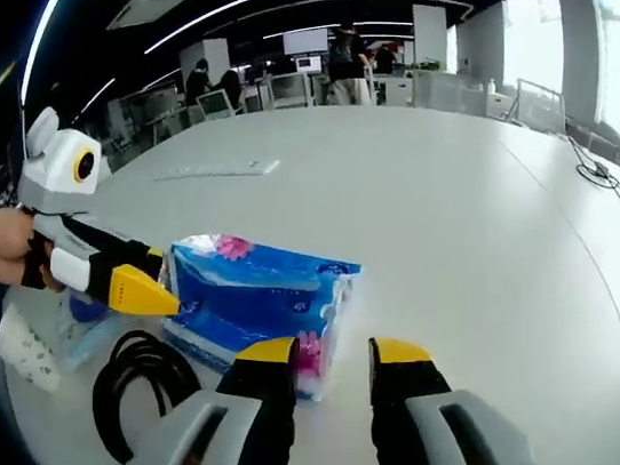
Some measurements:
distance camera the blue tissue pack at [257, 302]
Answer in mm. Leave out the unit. 137
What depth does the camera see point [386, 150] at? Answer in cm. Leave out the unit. 37.5
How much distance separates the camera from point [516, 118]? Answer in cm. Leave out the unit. 102.8
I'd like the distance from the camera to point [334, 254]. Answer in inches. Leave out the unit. 7.8
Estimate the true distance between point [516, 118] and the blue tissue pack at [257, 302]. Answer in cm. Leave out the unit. 184.4
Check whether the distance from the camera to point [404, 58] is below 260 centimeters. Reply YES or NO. NO
